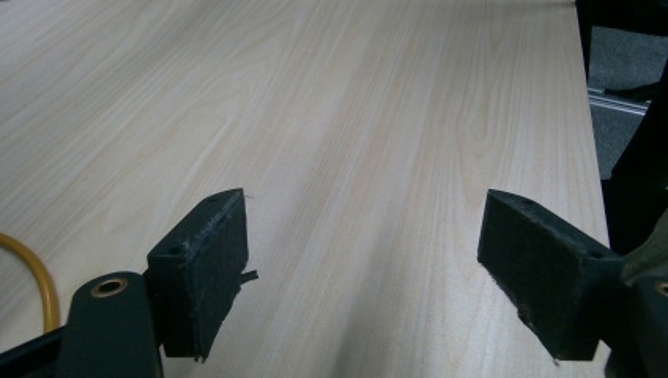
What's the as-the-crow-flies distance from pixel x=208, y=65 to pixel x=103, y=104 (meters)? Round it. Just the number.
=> 0.08
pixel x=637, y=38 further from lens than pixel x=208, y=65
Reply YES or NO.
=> YES.
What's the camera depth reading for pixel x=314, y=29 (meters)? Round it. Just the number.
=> 0.29
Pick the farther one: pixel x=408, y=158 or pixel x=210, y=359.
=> pixel x=408, y=158
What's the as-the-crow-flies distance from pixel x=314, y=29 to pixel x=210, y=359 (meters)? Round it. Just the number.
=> 0.26
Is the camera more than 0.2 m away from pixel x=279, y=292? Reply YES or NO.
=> NO.
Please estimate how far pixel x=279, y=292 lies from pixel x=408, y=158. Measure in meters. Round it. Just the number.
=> 0.11
